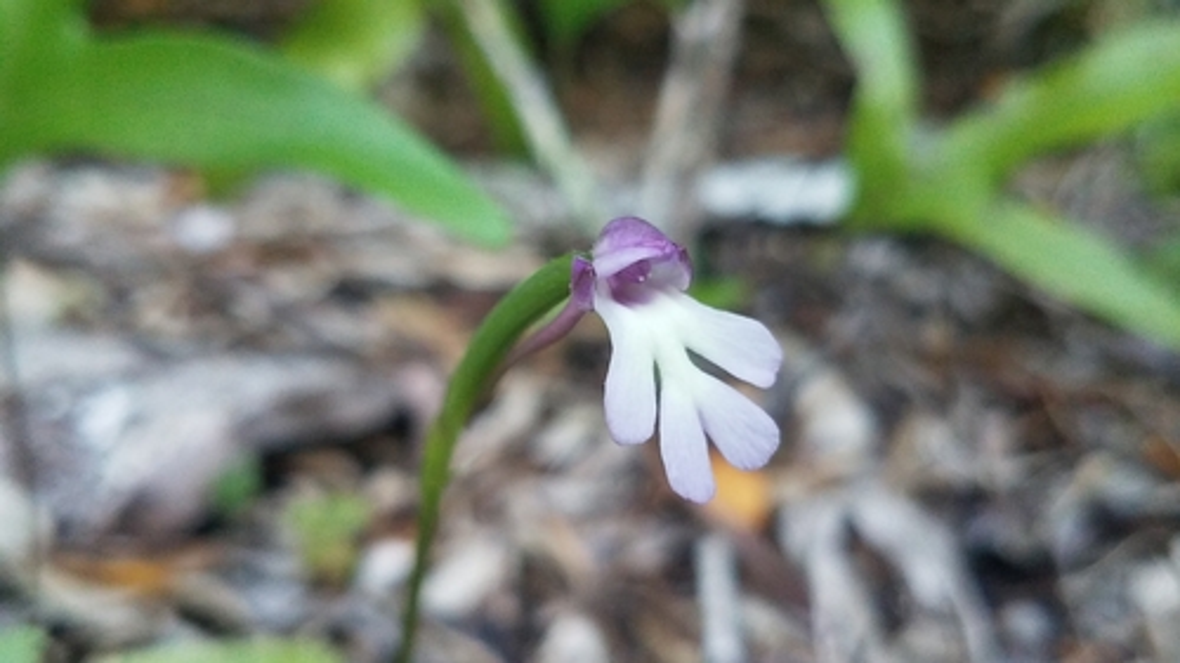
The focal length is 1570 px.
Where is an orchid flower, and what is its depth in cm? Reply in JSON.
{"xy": [669, 352], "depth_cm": 9.7}
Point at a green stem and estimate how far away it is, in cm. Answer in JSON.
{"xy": [466, 402], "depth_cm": 10.6}
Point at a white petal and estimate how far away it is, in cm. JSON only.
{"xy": [628, 376], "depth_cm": 9.5}
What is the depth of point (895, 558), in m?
0.151
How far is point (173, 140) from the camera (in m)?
0.149
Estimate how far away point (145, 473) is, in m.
0.148
